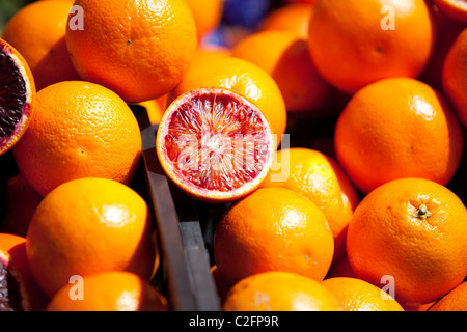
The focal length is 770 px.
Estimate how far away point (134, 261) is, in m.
0.42
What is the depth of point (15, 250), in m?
0.45
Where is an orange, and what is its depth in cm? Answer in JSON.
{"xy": [90, 232], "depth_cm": 41.3}
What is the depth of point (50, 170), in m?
0.45
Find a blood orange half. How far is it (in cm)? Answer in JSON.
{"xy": [215, 144], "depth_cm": 46.7}
